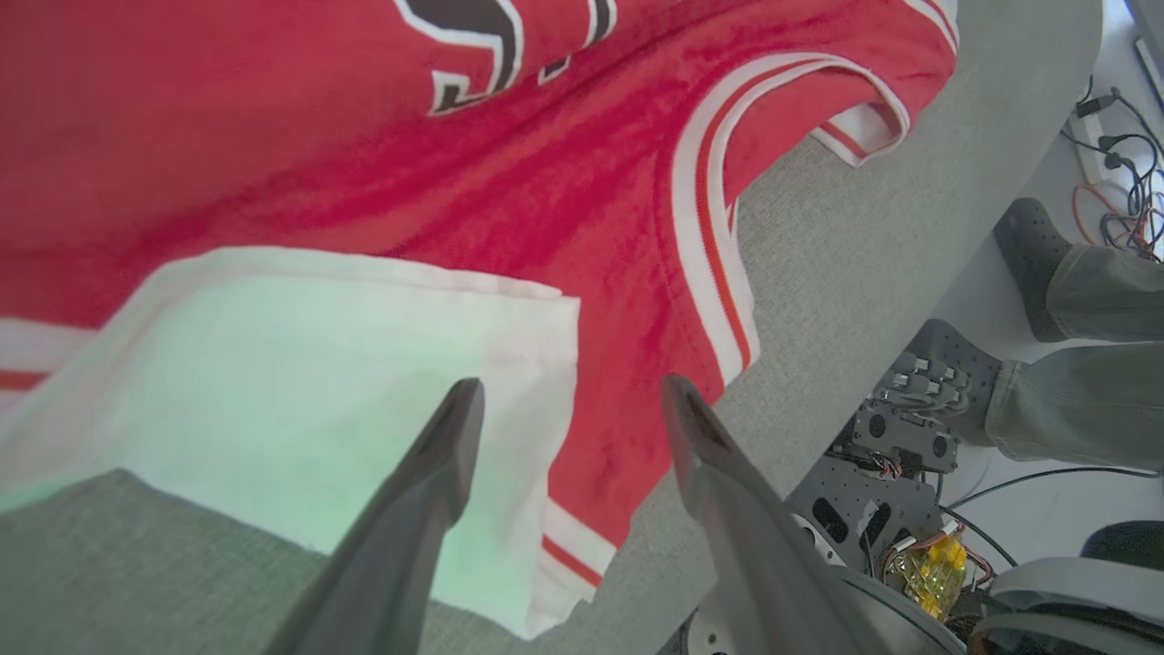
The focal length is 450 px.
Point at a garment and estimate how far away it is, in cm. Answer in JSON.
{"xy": [256, 385], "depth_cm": 11.4}
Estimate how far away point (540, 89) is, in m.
0.142
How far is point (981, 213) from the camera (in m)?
0.239
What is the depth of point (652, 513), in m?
0.165
